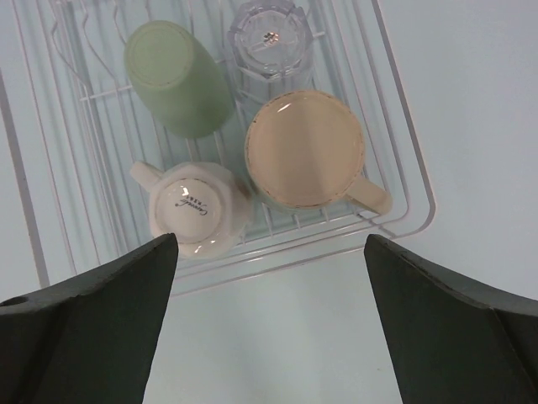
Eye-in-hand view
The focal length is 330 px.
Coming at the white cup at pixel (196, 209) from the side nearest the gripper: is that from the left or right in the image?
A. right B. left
A.
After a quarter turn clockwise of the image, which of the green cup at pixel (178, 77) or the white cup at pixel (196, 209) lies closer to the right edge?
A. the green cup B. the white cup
A.
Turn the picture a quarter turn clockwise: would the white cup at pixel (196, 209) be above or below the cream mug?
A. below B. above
B.
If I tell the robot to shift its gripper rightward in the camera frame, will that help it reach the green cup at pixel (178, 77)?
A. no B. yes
A.
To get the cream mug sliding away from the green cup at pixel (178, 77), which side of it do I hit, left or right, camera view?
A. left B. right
A.
